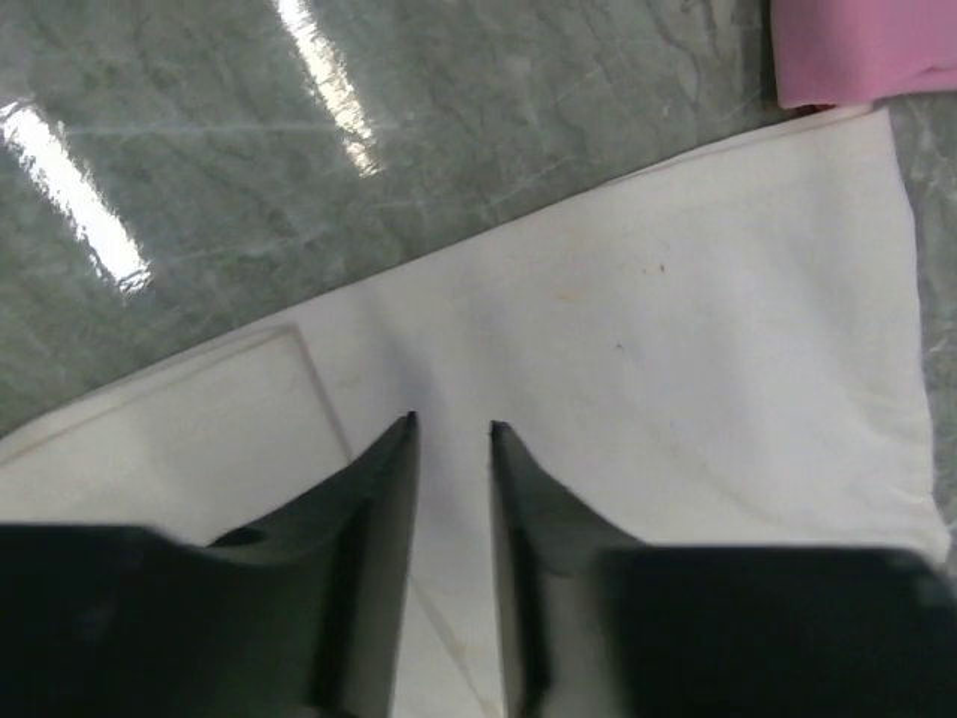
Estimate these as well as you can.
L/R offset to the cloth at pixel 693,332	Right 95 millimetres.
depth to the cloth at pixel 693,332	242 millimetres.
